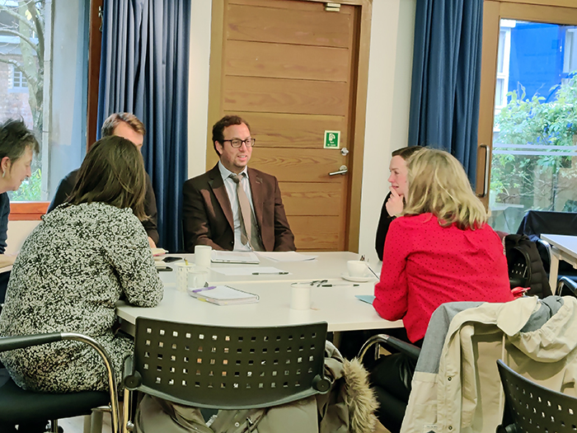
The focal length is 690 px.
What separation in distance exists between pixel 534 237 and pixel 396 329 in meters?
1.83

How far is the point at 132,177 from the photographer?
216 cm

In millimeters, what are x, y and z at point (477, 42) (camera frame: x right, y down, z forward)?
(1340, -1233, 4912)

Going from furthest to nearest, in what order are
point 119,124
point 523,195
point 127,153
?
point 523,195 > point 119,124 > point 127,153

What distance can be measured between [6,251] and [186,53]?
162 cm

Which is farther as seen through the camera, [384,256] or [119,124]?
[119,124]

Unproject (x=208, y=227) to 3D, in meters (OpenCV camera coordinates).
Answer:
(-0.46, 0.06, 3.92)

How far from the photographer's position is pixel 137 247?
206 cm

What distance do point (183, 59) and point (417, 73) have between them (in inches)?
65.5

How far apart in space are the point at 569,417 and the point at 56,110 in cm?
366

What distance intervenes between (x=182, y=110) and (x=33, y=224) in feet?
3.74

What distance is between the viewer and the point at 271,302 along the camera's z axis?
2314 mm

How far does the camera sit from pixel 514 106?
5.31 metres

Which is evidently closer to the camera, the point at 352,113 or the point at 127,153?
the point at 127,153

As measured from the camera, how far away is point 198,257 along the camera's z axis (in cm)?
295

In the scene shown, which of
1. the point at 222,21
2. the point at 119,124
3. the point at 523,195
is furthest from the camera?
the point at 523,195

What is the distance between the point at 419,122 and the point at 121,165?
3128mm

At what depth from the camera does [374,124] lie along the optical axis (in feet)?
16.1

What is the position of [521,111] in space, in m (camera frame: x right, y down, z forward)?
(1.79, -0.80, 5.34)

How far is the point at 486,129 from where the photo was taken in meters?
5.16

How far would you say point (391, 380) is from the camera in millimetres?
2262

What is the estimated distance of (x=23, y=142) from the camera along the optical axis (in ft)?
9.31

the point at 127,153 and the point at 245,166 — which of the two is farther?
the point at 245,166
